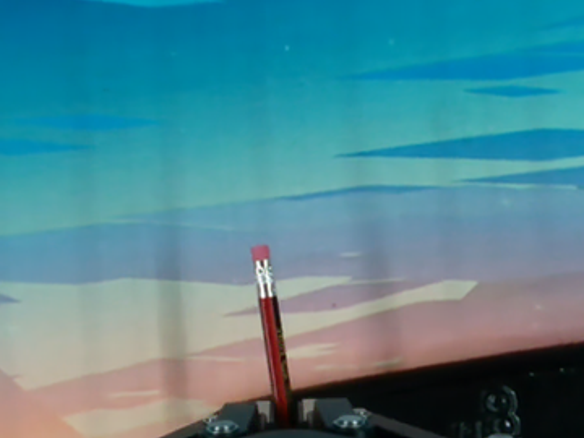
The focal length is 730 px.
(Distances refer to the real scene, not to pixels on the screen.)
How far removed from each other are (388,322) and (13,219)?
171mm

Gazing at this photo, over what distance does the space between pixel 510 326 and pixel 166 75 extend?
187 millimetres

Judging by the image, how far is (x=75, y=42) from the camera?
1.068ft

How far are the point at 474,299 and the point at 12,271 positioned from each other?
0.668ft

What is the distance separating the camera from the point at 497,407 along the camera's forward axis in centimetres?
30.7

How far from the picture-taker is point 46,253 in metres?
0.325

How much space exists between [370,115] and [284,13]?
5.9cm

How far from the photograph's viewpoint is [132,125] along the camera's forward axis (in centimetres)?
32.4

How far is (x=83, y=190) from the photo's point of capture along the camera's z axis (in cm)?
32.5

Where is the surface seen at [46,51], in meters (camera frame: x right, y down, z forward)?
(-0.109, -0.074, 0.326)

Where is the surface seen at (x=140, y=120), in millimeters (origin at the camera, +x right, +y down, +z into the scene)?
(-67, -43, 324)

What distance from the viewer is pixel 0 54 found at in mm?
326

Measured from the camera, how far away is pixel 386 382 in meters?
0.312

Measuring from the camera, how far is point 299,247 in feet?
1.057
